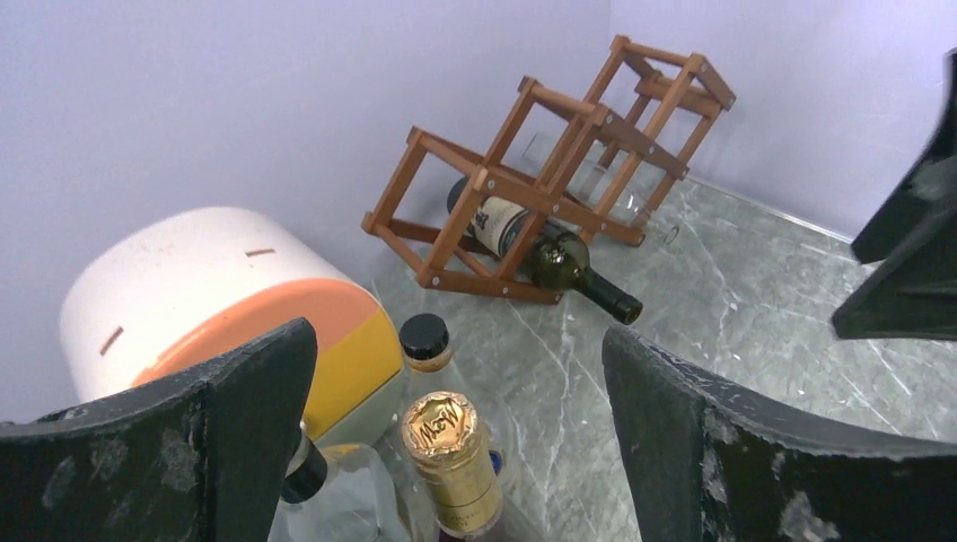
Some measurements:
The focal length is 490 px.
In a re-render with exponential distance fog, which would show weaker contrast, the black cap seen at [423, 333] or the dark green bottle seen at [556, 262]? the dark green bottle
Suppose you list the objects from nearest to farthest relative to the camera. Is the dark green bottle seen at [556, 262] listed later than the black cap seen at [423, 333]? yes
